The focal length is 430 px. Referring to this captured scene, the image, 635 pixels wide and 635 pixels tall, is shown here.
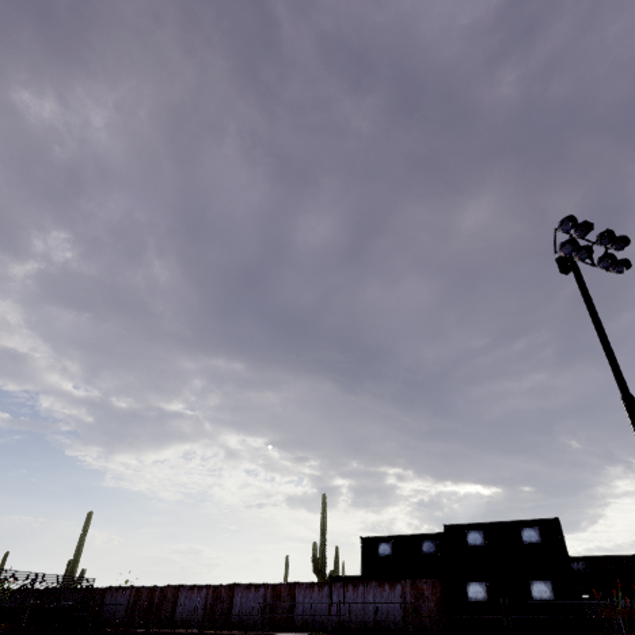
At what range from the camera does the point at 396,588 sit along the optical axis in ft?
70.8

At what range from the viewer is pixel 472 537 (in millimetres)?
23447

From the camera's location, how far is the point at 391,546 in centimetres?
2732

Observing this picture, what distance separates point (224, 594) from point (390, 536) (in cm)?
1058

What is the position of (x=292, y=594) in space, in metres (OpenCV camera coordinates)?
(-1.28, 15.21, 23.64)

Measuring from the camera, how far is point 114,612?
27844 millimetres

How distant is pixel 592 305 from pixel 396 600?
676 inches

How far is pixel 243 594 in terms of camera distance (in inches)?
977

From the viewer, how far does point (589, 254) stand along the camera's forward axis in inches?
537

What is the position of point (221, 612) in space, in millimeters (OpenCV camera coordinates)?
(-4909, 15451, 22740)

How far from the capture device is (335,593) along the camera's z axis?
22.7m

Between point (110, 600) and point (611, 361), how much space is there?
3211cm

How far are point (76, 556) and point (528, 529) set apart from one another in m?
41.2

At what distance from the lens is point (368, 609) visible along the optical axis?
21.6 m

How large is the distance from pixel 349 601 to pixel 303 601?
2.67 m

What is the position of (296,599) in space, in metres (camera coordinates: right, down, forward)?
(-1.04, 15.31, 23.44)

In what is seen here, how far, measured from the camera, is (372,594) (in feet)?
71.9
